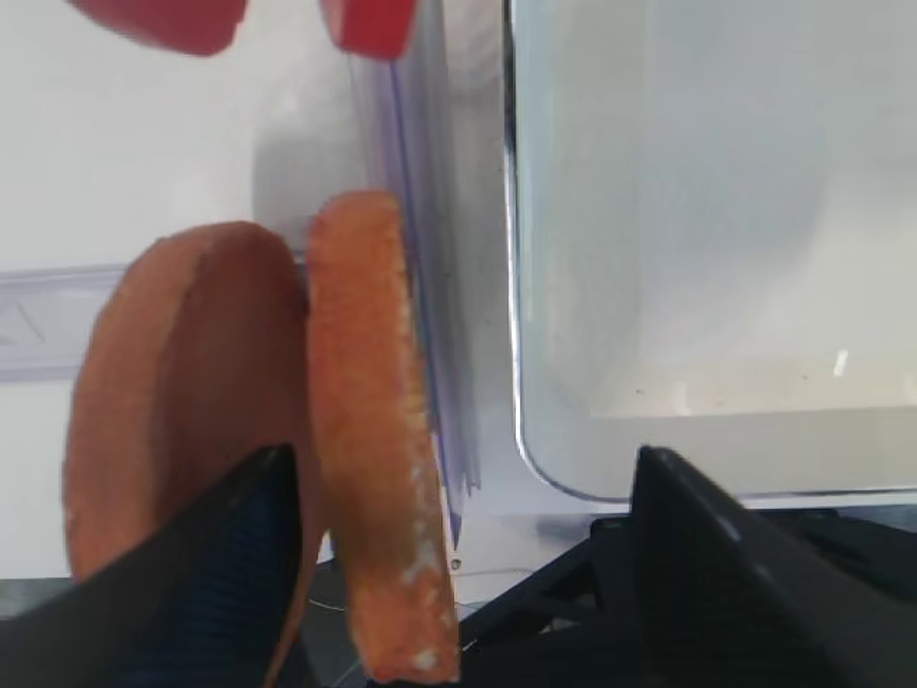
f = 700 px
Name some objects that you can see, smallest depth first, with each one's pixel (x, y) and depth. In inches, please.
1. clear plastic container: [112, 145], 6.8 in
2. clear plastic tray: [715, 240], 7.1 in
3. clear plastic tray: [46, 318], 7.8 in

